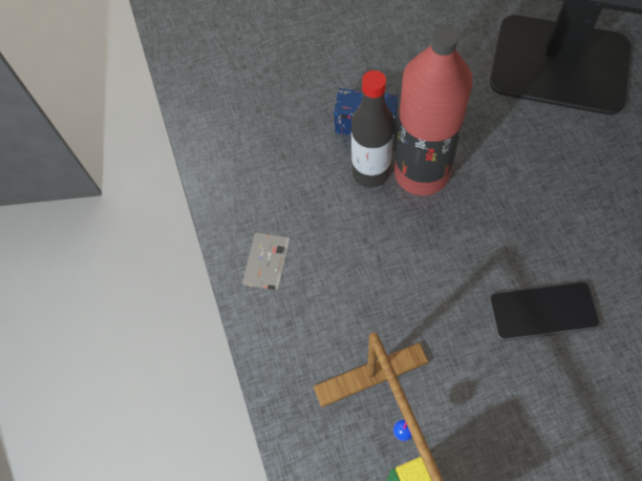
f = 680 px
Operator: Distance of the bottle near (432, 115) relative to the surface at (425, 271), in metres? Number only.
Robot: 0.251
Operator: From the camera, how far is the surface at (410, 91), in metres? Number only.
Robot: 0.847
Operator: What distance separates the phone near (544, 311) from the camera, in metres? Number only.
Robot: 0.957
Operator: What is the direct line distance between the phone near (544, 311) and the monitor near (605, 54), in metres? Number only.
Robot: 0.478
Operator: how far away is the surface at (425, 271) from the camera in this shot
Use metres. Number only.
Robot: 1.000
